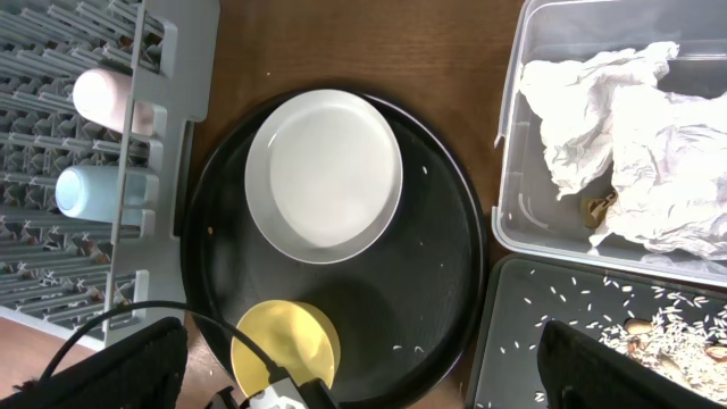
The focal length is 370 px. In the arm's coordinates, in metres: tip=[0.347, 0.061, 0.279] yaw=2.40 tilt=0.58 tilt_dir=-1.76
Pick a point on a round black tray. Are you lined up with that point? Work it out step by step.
Round black tray: at (400, 297)
Going straight down, the gripper lands at: (455, 255)
Offset right in the image ~ -0.056 m
Offset up in the image ~ -0.044 m
Image right, in the arm's axes = (cos(yaw), sin(yaw)) = (cos(2.40), sin(2.40)) = (-0.737, 0.675)
Image up, in the arm's axes = (-sin(yaw), cos(yaw)) = (-0.675, -0.737)
Move = offset right * image right + offset up * image up = -0.056 * (-0.737, 0.675) + (-0.044) * (-0.675, -0.737) = (0.071, -0.005) m
Goal = tip + move = (0.347, 0.061) + (0.071, -0.005) = (0.418, 0.056) m
Length of the move = sqrt(0.071**2 + (-0.005)**2) = 0.071 m
Lined up (within 0.02 m)? 0.071 >= 0.02, so no
